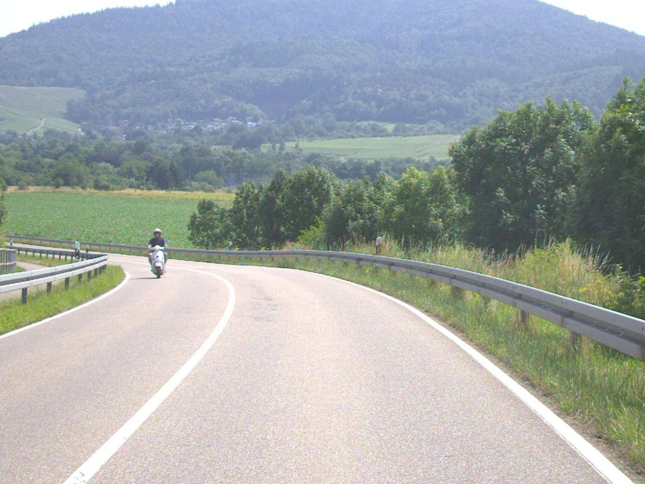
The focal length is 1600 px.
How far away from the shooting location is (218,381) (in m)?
15.6

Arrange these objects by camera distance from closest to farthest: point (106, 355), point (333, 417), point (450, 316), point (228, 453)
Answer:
point (228, 453) < point (333, 417) < point (106, 355) < point (450, 316)

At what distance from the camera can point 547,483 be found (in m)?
9.16

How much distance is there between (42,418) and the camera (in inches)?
497

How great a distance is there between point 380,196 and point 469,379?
6362 centimetres

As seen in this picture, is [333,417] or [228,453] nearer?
[228,453]

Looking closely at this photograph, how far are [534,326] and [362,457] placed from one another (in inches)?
387

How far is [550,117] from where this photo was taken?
47856mm

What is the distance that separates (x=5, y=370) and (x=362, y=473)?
27.6ft

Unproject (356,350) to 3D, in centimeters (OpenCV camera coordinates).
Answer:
(40, 128, 1906)

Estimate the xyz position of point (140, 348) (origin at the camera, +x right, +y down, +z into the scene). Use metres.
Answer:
(-2.28, 1.33, 20.13)

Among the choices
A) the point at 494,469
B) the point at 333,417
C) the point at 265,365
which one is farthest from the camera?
the point at 265,365

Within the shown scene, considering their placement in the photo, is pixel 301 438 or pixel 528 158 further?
pixel 528 158

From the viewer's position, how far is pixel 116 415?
12802 millimetres

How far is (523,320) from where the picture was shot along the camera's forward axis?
2000cm

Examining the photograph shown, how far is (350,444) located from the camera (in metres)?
10.8

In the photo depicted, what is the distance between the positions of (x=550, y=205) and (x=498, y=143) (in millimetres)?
3098

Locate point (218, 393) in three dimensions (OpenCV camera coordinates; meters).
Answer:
(-0.94, 1.36, 14.50)

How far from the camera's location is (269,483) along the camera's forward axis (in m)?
9.28

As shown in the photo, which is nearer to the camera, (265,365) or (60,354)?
(265,365)

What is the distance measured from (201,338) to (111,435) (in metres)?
10.3

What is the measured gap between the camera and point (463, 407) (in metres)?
12.9

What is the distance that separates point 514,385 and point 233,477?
18.4 ft
